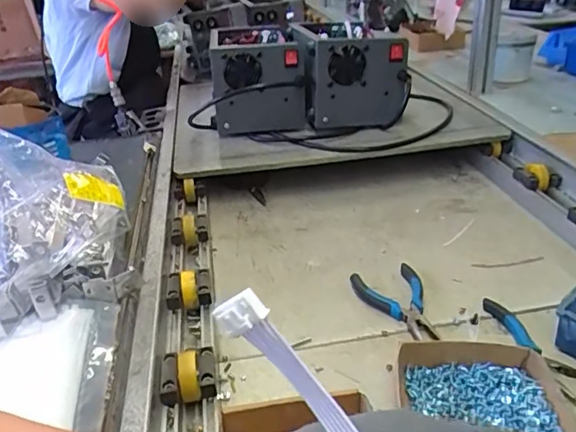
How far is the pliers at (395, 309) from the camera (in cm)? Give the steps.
Edge pixels: (408, 264), (431, 337)
Real size across the view: about 9.6 cm
Apparent size = sqrt((431 - 408)^2 + (337 - 264)^2) = 77 px
Focal length: about 530 px
Distance = focal length * real size / apparent size = 530 * 9.6 / 77 = 66.1 cm
